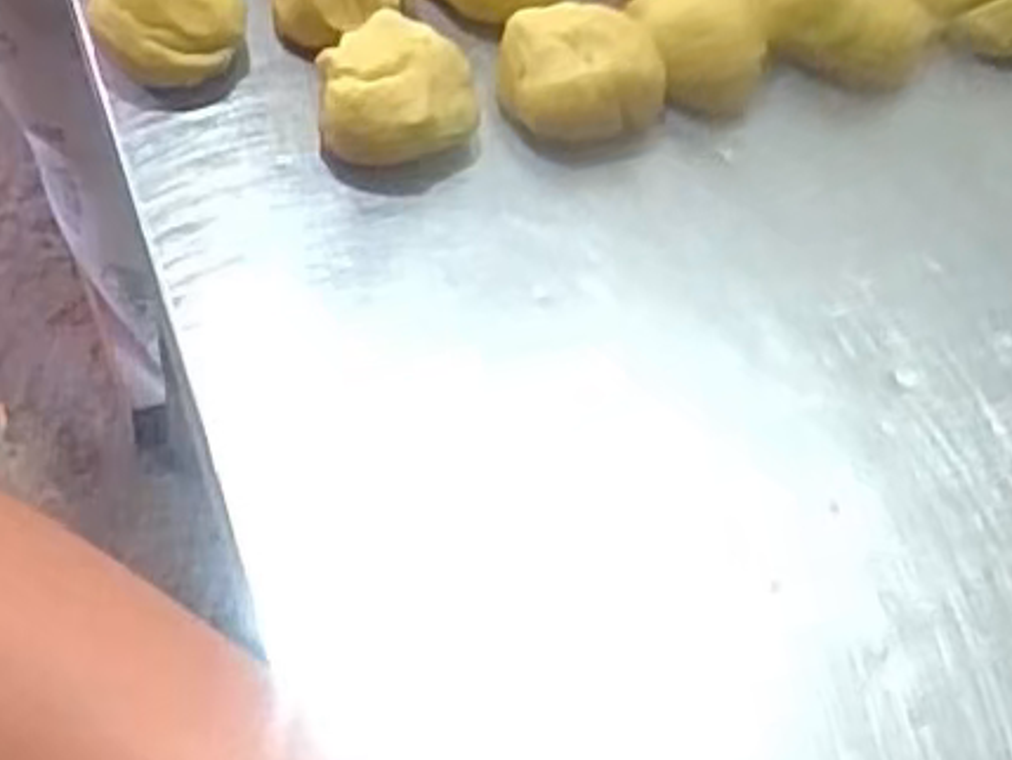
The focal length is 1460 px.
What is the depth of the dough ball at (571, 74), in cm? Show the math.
Edge pixels: (496, 74), (666, 74)
Real size ≈ 4.8 cm
Size in the image = 666 - 496 = 170 px
Depth = focal length × real size / size in the image = 1460 × 4.8 / 170 = 41.2 cm
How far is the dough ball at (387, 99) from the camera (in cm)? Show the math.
Edge pixels: (318, 91), (476, 91)
Real size ≈ 4.4 cm
Size in the image = 476 - 318 = 158 px
Depth = focal length × real size / size in the image = 1460 × 4.4 / 158 = 40.7 cm
